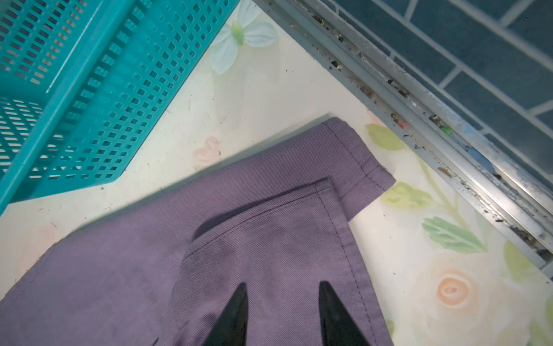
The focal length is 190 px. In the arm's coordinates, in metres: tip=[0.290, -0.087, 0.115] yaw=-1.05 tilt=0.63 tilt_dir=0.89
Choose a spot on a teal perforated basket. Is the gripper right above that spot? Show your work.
Teal perforated basket: pixel (98, 61)
Spot straight below the gripper: (304, 244)
Offset right in the image ≈ -0.150 m
Offset up in the image ≈ 0.141 m
Image right, in the arm's axes = (cos(yaw), sin(yaw)) = (cos(-1.05), sin(-1.05)) = (0.498, -0.867)
Image up, in the arm's axes = (-sin(yaw), cos(yaw)) = (0.867, 0.498)
Move = offset right × image right + offset up × image up = -0.150 × (0.498, -0.867) + 0.141 × (0.867, 0.498) = (0.048, 0.200) m
Target = tip + move = (0.290, -0.087) + (0.048, 0.200) = (0.338, 0.113) m
Length of the move = √(0.048² + 0.200²) = 0.206 m
Lined up (within 0.02 m)? 0.206 ≥ 0.02, so no
